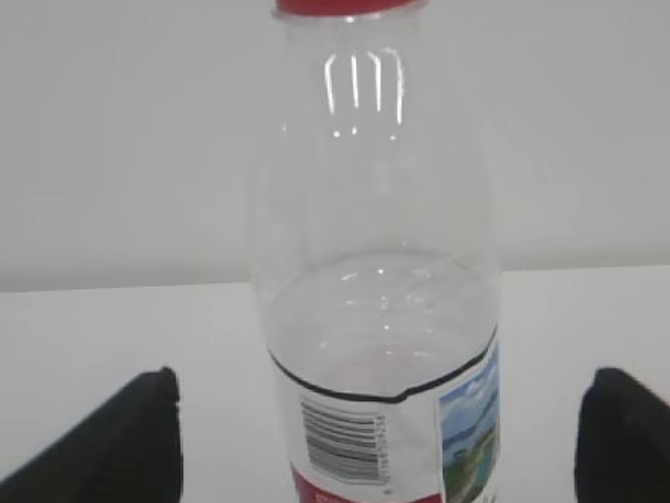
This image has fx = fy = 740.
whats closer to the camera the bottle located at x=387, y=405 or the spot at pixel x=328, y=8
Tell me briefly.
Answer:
Should be the spot at pixel x=328, y=8.
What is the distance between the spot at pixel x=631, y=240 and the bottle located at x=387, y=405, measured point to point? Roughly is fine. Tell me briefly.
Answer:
About 307 mm apart.
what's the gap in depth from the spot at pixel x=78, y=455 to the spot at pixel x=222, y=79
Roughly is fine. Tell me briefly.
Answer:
I'd say 311 mm.
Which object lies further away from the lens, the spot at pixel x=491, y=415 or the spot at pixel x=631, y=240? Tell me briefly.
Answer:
It would be the spot at pixel x=631, y=240.
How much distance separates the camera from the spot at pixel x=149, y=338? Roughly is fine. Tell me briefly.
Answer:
The camera is 410 mm from the spot at pixel x=149, y=338.
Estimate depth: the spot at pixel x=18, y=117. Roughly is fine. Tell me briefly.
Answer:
423 mm from the camera.
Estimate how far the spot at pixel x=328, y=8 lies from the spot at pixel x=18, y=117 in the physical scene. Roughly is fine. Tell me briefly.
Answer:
The distance is about 329 mm.
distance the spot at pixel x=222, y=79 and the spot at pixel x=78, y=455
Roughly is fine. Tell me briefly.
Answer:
approx 333 mm
